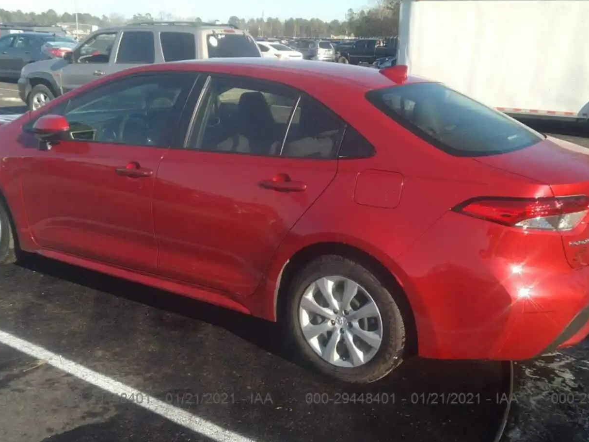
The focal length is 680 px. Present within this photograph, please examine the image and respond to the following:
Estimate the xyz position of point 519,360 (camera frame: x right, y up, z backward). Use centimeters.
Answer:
(124, -76, -372)

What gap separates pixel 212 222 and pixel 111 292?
4.57ft

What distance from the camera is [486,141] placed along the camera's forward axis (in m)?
3.60

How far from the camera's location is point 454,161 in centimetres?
330

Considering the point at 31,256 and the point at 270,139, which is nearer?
the point at 270,139

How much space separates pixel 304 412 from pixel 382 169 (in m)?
1.28

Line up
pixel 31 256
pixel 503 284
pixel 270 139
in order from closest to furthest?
pixel 503 284 < pixel 270 139 < pixel 31 256

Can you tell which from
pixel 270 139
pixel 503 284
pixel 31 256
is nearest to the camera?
pixel 503 284

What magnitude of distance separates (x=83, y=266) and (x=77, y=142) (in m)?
0.84

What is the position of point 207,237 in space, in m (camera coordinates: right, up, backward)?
(-0.50, -0.09, -3.92)

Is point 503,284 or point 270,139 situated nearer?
point 503,284

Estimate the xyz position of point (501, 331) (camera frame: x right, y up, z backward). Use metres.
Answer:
(0.99, -0.53, -3.23)

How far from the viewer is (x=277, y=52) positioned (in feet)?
58.0

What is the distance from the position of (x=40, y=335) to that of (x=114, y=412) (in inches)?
42.4

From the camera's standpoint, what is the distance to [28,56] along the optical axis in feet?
65.8

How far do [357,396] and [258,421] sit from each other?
1.85ft

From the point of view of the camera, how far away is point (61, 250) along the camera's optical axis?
15.5 feet

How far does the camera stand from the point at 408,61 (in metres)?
14.4

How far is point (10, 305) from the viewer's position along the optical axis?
4591 mm

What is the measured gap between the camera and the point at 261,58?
4454mm

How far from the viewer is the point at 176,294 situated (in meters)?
4.74

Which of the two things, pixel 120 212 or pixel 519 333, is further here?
pixel 120 212

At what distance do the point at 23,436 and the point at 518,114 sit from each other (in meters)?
12.5
